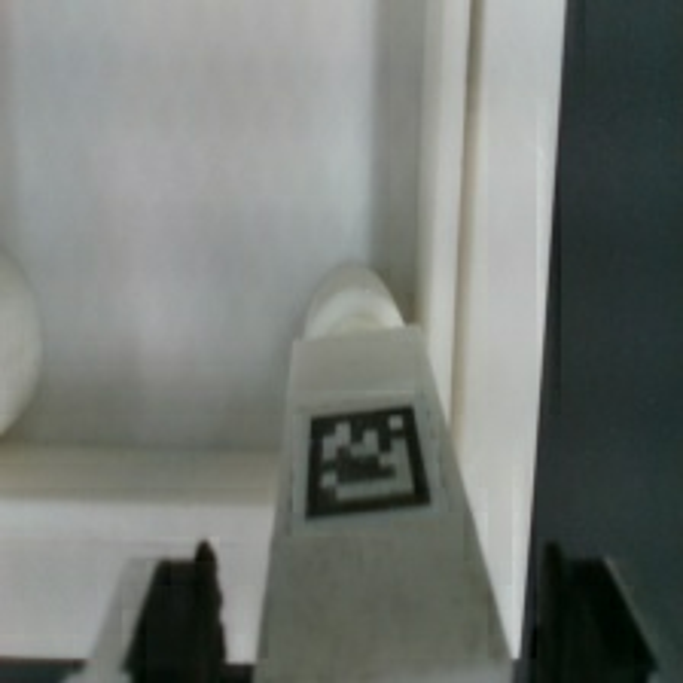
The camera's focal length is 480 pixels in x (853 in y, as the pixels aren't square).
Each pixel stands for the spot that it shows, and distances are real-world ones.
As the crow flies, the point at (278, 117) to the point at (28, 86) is 7.4 cm.
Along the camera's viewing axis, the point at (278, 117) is 14.6 cm out.
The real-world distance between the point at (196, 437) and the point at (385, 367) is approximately 7.9 cm.
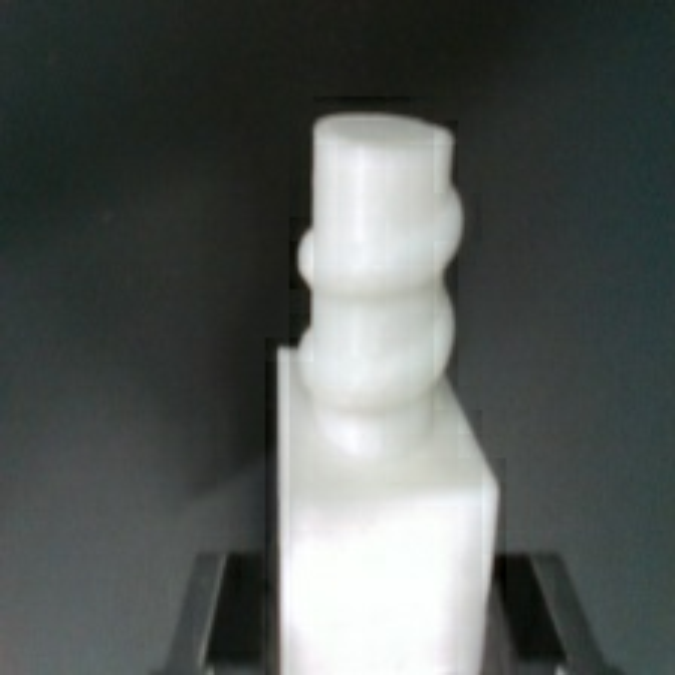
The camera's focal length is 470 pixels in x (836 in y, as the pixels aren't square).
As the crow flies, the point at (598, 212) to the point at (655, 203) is 1.5 cm.
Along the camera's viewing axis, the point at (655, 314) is 11.1 cm out.
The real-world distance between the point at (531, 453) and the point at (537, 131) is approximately 4.1 cm.
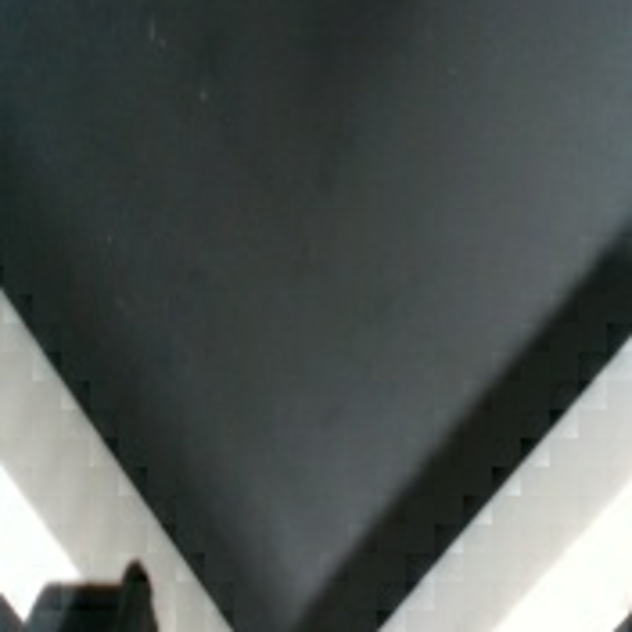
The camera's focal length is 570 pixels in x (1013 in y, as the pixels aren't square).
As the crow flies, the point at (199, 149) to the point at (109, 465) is 6.4 cm.
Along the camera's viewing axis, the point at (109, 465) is 17.9 cm out.
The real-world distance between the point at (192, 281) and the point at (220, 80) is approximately 3.4 cm.
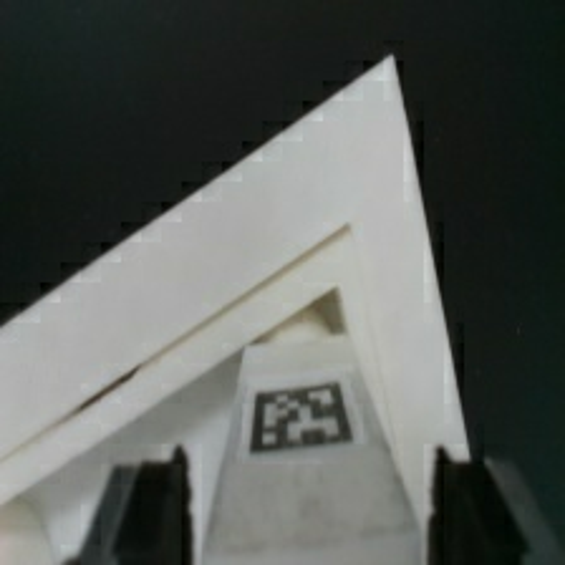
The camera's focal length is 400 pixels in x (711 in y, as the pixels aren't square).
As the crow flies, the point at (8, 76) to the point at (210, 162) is 7.0 cm.
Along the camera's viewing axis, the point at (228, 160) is 13.8 cm out.
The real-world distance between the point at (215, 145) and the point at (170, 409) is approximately 5.6 cm.
